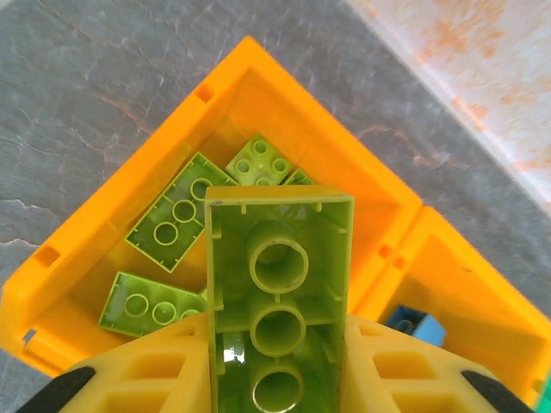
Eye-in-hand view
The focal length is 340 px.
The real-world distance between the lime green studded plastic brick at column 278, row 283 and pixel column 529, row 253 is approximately 31.5 centimetres.
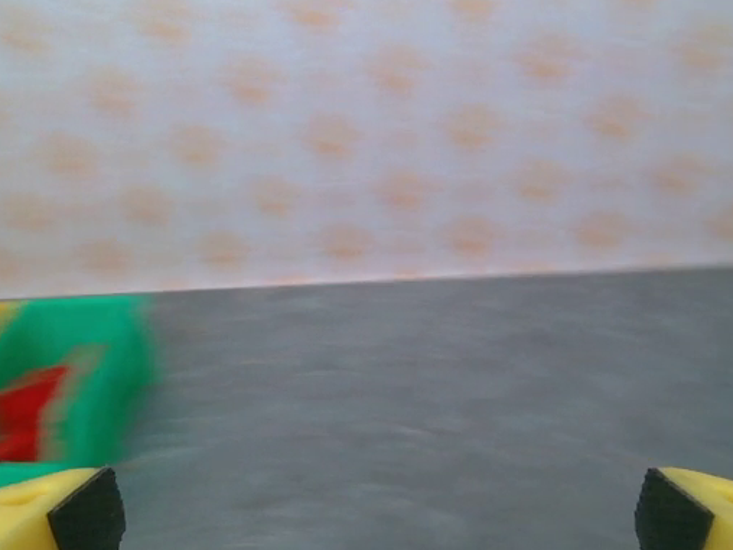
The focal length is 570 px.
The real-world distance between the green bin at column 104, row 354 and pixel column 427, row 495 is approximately 27.1 centimetres.
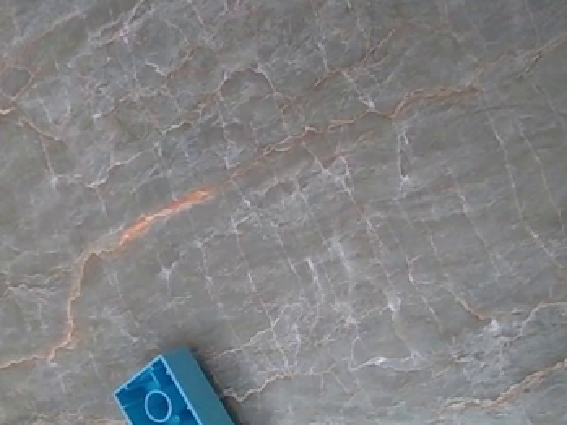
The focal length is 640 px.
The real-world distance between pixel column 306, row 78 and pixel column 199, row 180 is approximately 6.2 centimetres.
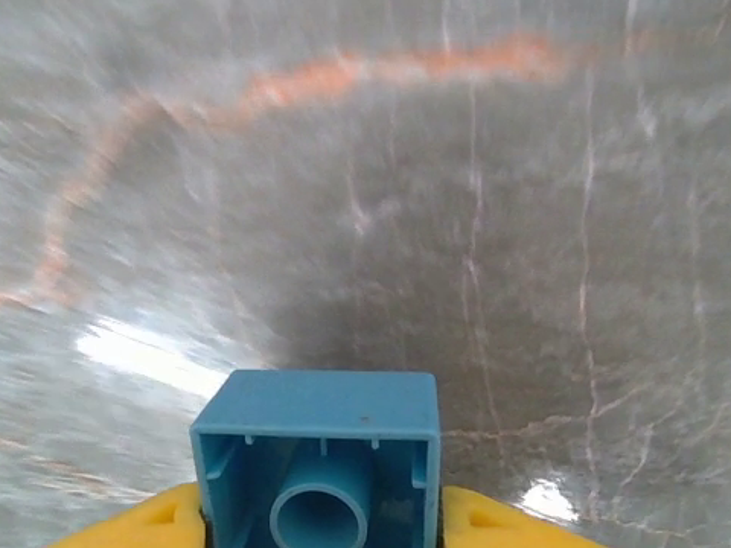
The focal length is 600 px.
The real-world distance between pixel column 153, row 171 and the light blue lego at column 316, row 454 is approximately 6.2 centimetres.
